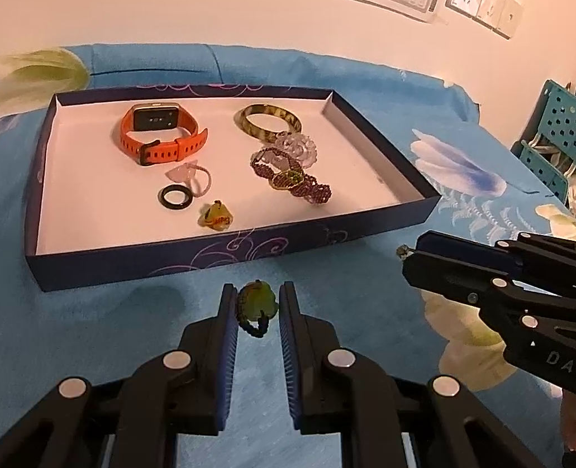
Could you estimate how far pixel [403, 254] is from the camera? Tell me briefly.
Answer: Depth: 7.0 in.
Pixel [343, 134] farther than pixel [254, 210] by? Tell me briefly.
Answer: Approximately 4.7 in.
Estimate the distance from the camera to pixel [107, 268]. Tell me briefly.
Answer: Roughly 6.4 in.
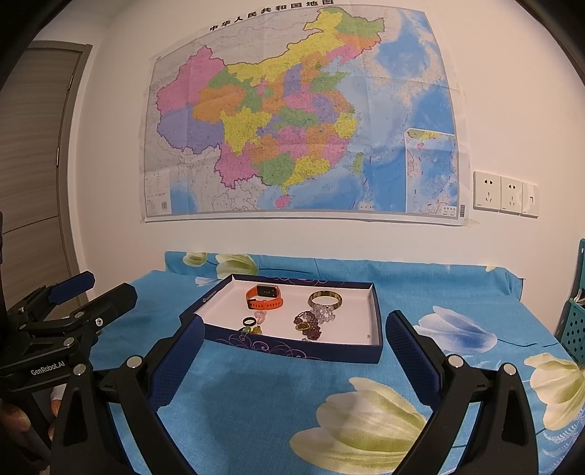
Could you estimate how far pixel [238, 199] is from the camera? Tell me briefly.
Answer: Depth: 21.2 in.
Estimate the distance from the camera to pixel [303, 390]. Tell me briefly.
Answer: Roughly 8.6 in.
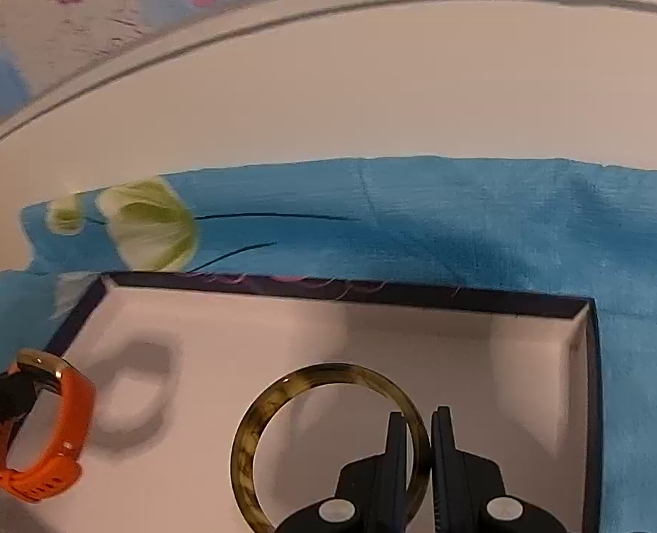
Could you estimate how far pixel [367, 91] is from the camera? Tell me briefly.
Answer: Depth: 9.5 in.
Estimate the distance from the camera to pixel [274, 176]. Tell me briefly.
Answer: Roughly 11.4 in.
